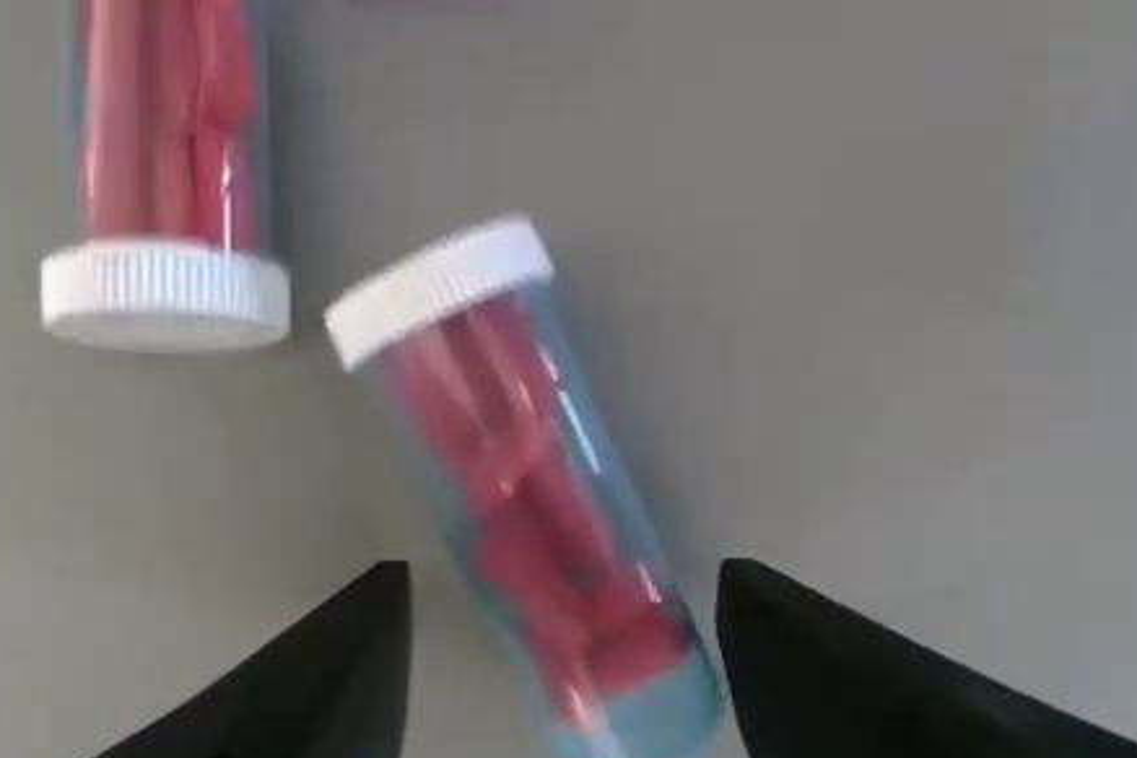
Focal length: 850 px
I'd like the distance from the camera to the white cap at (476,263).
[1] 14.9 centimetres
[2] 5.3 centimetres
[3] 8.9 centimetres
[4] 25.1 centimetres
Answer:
3
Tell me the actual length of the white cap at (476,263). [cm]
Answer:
2.5 centimetres
